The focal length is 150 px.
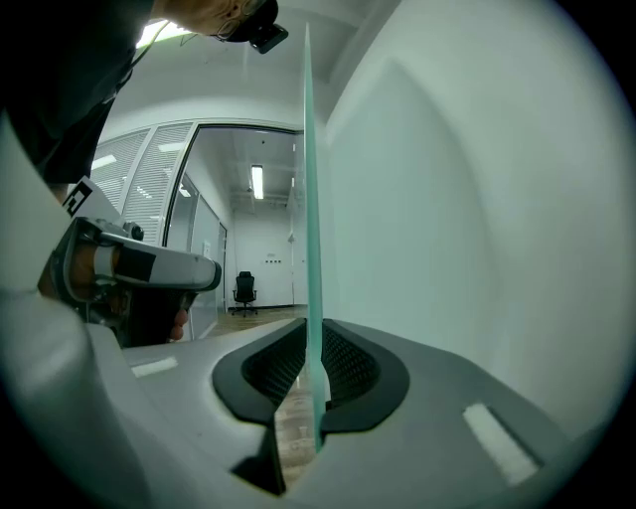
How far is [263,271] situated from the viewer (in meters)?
3.634

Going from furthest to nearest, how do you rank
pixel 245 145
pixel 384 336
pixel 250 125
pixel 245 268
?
pixel 245 268 → pixel 245 145 → pixel 250 125 → pixel 384 336

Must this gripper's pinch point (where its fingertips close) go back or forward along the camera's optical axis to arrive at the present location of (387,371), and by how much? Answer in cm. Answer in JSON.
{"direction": "back", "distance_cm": 5.7}

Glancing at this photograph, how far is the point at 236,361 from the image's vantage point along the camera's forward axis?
5.2 cm

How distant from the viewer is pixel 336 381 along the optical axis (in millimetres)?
82

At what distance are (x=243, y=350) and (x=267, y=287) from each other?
3.872 m

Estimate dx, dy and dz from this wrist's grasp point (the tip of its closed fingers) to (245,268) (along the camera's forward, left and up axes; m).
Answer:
(3.367, 1.804, -0.401)

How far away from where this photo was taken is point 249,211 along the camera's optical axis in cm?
370.4

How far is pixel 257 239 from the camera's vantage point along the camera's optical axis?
3696 millimetres

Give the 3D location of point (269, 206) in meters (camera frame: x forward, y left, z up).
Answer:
(3.913, 1.358, 1.211)

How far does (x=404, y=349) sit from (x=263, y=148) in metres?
3.116

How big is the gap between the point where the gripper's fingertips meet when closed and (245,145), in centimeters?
310.6

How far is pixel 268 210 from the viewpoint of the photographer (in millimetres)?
3896

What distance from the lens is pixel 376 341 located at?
0.229 feet

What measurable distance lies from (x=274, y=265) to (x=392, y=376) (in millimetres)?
3916

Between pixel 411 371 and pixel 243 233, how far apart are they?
407.4 cm

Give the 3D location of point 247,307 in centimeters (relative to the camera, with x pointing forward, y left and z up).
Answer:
(314.0, 164.1, -131.4)

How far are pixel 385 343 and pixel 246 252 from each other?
12.921 ft

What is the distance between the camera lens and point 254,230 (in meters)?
3.695

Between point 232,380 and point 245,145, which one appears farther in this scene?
point 245,145

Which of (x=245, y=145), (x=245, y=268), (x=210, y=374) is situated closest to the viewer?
(x=210, y=374)

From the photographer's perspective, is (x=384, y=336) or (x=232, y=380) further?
(x=384, y=336)

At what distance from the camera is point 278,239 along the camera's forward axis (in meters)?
3.897

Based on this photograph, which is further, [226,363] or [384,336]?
[384,336]

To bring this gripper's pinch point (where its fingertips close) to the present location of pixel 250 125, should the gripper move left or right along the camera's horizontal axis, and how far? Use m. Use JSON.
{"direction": "left", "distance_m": 0.474}

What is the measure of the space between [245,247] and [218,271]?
3.865 m

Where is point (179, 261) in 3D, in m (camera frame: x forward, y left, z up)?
(0.083, 0.099, -0.008)
